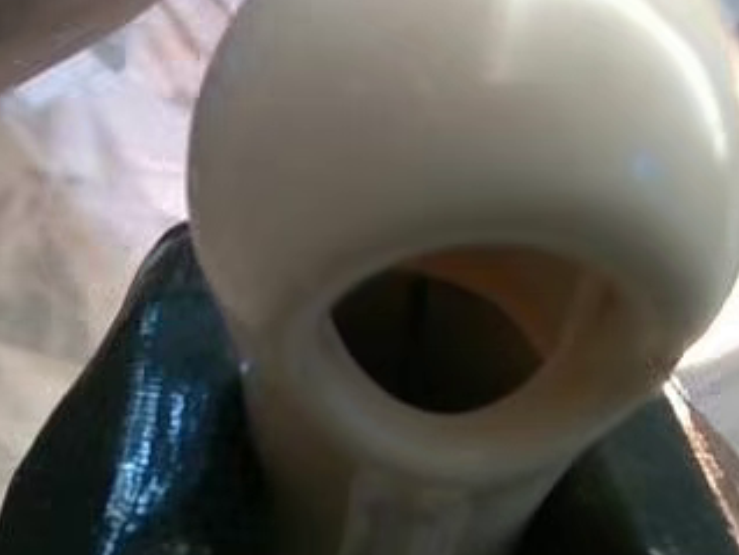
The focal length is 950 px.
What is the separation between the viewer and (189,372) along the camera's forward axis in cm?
6.6

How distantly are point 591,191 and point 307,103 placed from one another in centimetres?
1.8

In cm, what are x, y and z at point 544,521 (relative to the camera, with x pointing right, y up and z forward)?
(1.2, -1.7, 6.9)

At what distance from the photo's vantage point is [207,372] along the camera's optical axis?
0.066 meters

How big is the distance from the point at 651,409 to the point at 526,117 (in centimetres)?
2.4

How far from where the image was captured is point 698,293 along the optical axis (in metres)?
0.063

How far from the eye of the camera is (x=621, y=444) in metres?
0.067

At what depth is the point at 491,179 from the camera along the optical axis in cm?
5.8

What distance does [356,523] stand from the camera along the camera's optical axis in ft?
0.211

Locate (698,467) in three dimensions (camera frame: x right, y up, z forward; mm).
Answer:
(22, -12, 66)

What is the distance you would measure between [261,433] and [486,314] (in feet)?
0.055

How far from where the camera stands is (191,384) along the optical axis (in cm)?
6.6

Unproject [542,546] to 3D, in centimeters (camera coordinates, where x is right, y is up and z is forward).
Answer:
(1.2, -1.9, 6.8)

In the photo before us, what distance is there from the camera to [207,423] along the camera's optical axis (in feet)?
0.213

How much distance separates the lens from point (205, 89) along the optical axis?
62mm

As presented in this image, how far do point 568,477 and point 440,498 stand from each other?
0.037 ft
